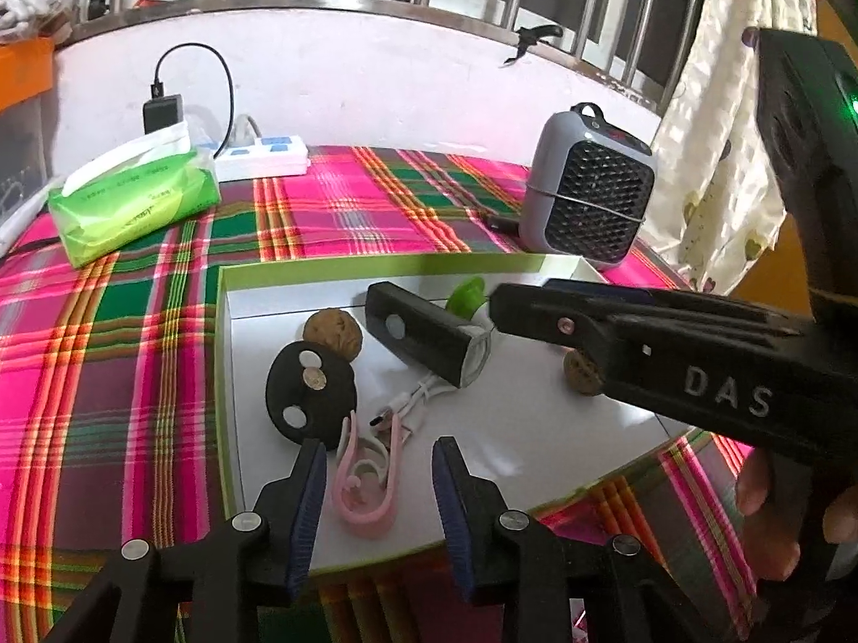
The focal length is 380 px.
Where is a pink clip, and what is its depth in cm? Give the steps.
Pixel: (363, 496)
Edge pixels: (337, 472), (397, 477)
Apparent span = √((397 − 337)² + (477 − 472)²) = 60 px
True span ≈ 2.1 cm
Depth = focal length × true span / apparent span = 380 × 2.1 / 60 = 13.3 cm
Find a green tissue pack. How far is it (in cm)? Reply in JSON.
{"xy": [123, 206], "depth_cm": 22.5}
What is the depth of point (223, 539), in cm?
6.9
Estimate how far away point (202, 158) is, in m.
0.26
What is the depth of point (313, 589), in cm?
11.4
